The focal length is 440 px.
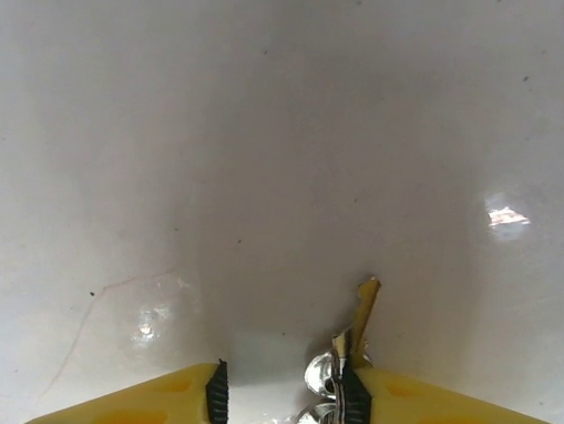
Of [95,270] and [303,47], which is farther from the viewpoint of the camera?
[95,270]

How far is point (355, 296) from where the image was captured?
0.081 m

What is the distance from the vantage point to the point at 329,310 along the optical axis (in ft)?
0.273

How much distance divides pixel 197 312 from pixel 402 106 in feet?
0.182

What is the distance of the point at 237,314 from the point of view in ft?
0.285

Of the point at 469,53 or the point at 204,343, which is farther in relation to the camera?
the point at 204,343

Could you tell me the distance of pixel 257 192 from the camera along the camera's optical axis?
0.077 meters

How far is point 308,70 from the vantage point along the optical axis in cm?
6.8

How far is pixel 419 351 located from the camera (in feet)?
0.274

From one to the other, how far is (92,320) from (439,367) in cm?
7.3

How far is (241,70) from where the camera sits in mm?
70

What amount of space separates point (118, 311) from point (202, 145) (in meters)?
0.042

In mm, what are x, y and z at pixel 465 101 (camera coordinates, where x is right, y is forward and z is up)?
(28, 66, 17)

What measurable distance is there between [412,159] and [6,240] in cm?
8.1

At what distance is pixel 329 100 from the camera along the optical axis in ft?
0.227

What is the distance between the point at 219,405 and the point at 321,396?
0.022 m

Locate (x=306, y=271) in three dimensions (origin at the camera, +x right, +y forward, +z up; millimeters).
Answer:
(5, 81, -11)

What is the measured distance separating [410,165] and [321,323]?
0.115 feet

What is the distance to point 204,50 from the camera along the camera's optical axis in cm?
6.9

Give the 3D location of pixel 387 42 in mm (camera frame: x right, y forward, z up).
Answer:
(16, 65, 25)
